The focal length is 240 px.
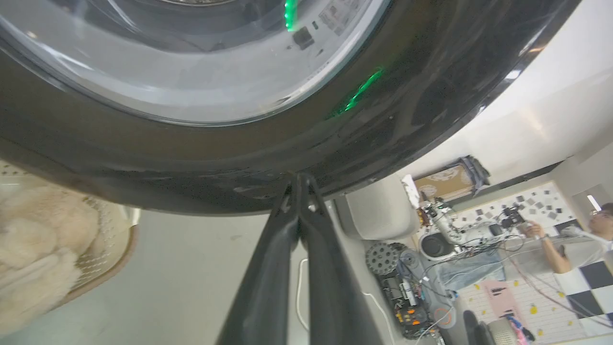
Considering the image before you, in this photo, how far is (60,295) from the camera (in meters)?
0.25

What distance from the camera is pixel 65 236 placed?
292 millimetres

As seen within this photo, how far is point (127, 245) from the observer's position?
0.38m

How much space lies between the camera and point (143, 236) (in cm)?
47.5
